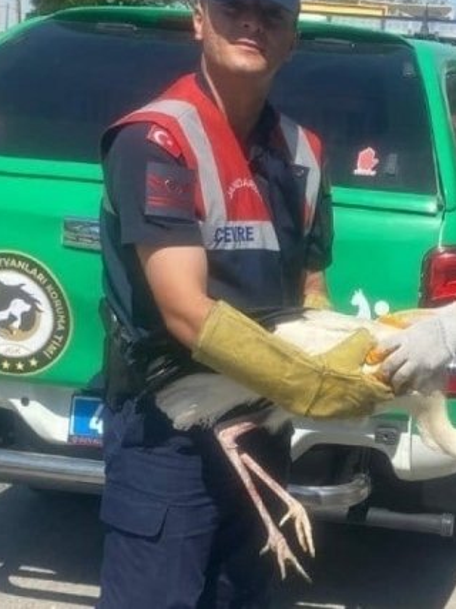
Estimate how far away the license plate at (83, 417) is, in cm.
380.9
